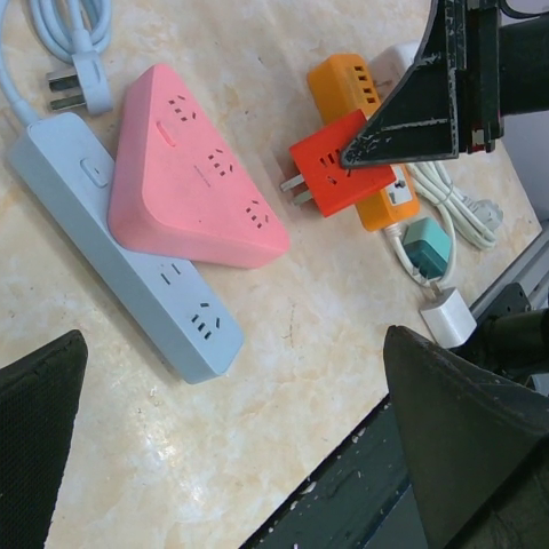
Right or left: which direction should I push the light blue power strip seen at (x=122, y=263) to widen its gap from the photo's centre line? -> Left.
If the gripper slid straight sideways into the light blue power strip seen at (x=122, y=263), which side of the light blue power strip seen at (x=122, y=263), as the camera sees it, would not take the hit, left or right? -> Left.
